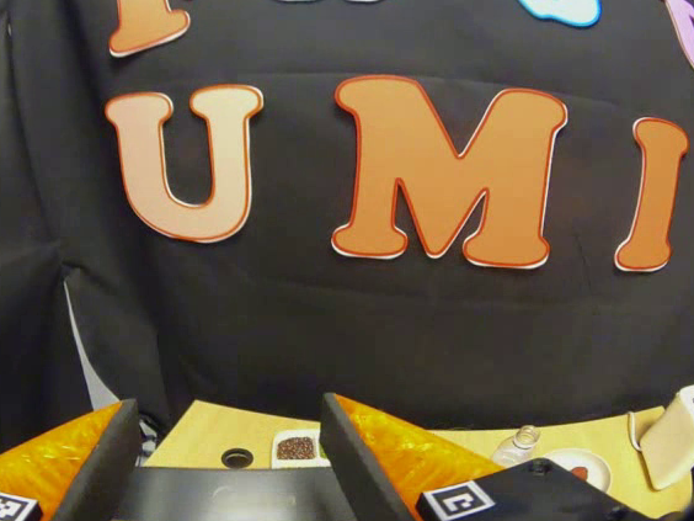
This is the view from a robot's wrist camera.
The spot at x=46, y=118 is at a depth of 61.4 cm.
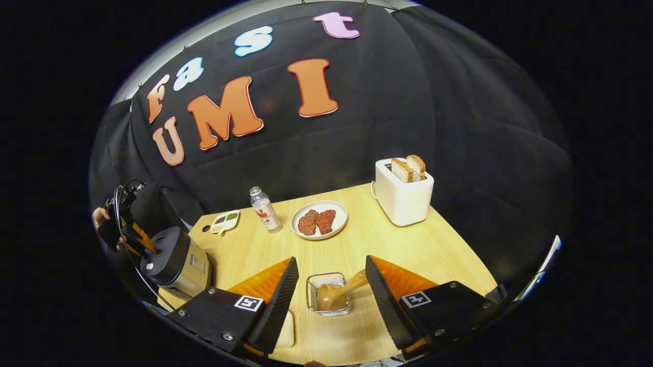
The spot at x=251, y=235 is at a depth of 56.5 cm.
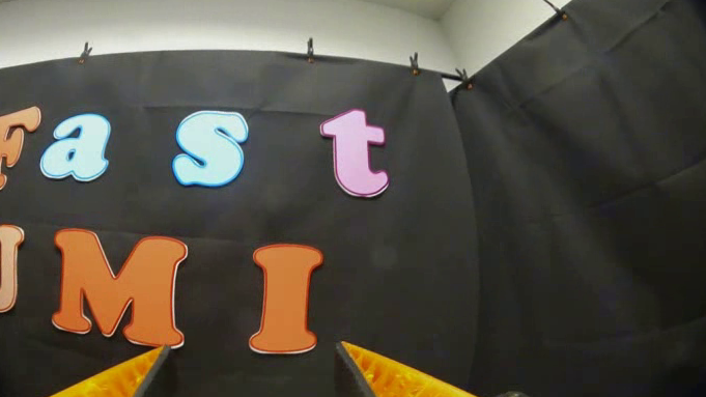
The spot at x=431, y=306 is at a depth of 87.4 cm.
